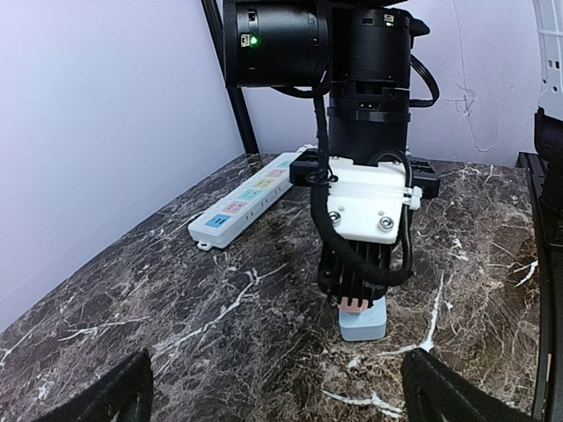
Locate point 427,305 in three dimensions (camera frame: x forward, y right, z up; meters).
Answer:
(0.271, 0.157, -0.095)

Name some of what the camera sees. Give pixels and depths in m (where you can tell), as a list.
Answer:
- light-blue socket block [364,323]: 0.246 m
- pink plug [354,305]
- white power strip [249,195]: 0.524 m

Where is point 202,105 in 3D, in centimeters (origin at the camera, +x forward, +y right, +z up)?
(75.7, -19.1, 28.3)

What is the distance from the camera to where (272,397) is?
232mm

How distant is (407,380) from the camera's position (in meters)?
0.088

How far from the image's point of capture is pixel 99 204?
56.9cm

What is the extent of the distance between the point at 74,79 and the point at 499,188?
812 mm

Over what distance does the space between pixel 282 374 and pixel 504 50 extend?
0.652 m

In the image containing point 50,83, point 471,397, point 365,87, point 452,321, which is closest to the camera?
point 471,397

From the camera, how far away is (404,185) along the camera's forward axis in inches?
5.88

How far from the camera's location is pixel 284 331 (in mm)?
295

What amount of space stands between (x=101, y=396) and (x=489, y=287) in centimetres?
34.0

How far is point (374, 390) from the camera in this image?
21.3 cm

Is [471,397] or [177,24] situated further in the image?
[177,24]

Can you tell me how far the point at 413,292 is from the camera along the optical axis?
292 mm

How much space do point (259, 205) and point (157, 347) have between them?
11.14 inches

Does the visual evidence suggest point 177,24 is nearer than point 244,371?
No

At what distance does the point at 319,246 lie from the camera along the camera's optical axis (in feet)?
1.321
